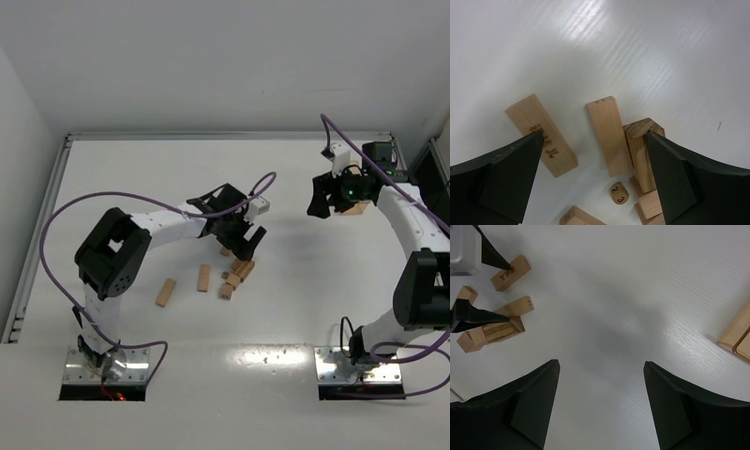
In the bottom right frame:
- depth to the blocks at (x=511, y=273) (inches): 12.5
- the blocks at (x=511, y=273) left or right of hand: left
